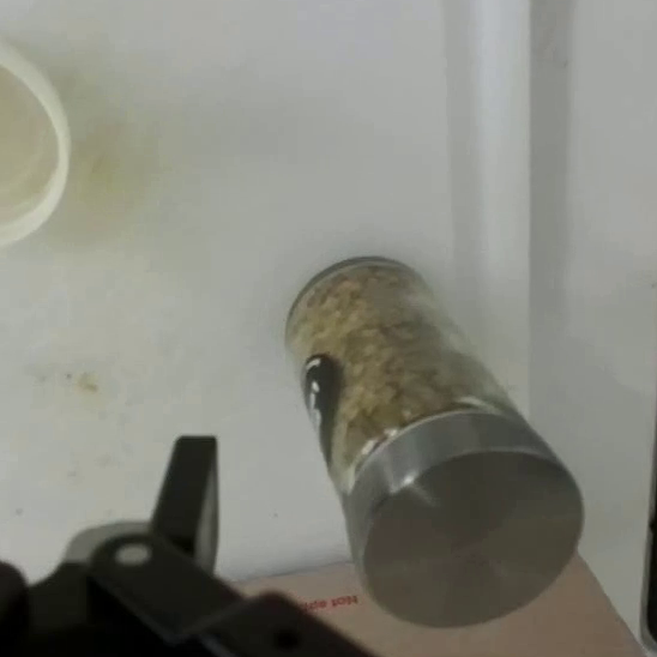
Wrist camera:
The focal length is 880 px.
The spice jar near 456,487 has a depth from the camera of 158 mm.
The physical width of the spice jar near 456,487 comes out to 40 mm.
